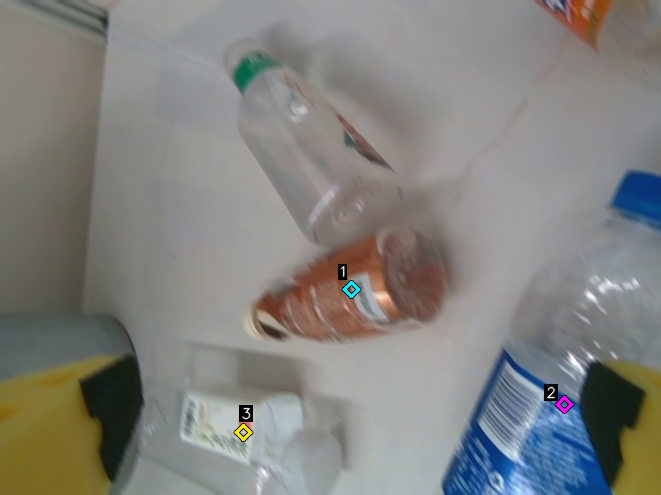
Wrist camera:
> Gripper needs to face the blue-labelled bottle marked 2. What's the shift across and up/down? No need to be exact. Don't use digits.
Right eighty-two millimetres, down seventy-four millimetres.
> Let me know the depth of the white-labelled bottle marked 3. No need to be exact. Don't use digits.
Three hundred three millimetres.
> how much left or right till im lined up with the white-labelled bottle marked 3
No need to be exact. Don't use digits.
Left seventy-seven millimetres.
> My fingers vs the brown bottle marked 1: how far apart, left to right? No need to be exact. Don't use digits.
Left four millimetres.
